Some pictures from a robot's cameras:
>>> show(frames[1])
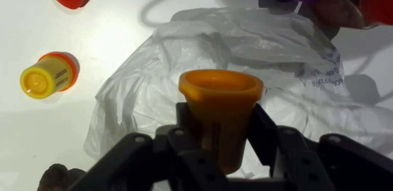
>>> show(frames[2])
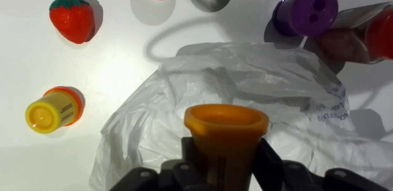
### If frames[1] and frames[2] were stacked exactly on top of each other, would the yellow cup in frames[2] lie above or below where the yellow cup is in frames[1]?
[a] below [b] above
a

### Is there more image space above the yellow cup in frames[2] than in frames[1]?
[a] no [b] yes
b

